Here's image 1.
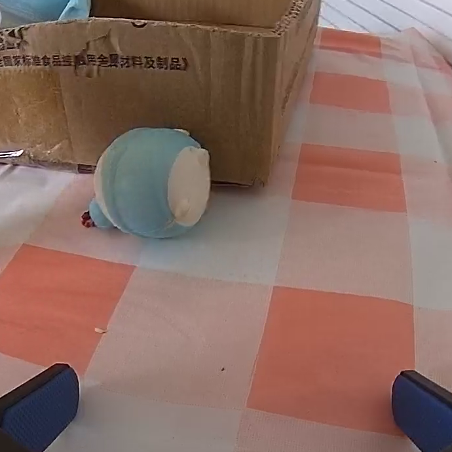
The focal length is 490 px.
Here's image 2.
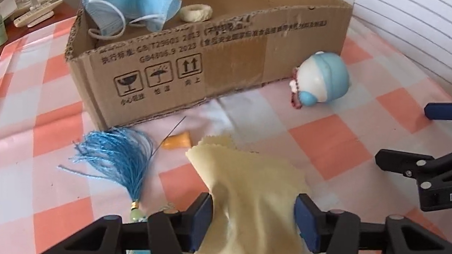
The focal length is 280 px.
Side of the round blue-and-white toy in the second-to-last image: left.
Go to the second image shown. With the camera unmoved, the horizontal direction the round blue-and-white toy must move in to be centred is left.
